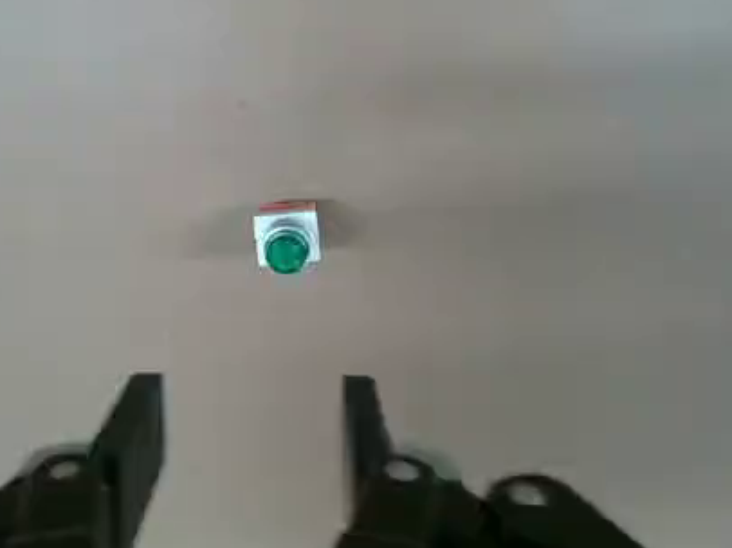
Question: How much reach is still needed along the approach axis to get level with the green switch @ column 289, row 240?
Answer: 23.5 centimetres

